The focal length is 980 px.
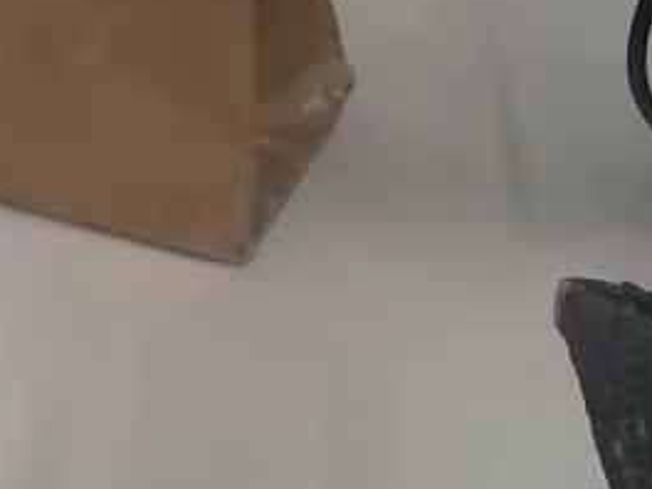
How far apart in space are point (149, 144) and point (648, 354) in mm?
270

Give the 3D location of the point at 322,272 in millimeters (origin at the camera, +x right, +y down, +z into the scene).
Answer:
(-2, 10, 347)

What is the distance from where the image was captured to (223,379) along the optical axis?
0.307 meters

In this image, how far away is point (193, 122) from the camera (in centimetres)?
33.2

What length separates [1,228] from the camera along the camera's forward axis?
361 millimetres

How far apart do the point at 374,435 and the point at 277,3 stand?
0.154 m

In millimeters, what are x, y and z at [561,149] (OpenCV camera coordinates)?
(91, -38, 408)

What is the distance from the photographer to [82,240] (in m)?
0.355

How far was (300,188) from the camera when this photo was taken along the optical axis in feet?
1.258

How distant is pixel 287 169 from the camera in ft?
1.240

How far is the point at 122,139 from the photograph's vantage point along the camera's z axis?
34.3 centimetres

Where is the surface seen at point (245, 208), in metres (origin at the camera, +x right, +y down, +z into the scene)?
(-0.028, -0.012, 0.340)

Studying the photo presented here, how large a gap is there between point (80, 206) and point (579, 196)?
18.6 cm

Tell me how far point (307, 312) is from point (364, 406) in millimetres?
44

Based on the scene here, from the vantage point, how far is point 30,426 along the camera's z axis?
289 mm

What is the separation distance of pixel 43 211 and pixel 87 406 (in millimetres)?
101

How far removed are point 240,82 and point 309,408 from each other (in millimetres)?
107

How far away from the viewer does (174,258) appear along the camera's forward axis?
0.350 metres
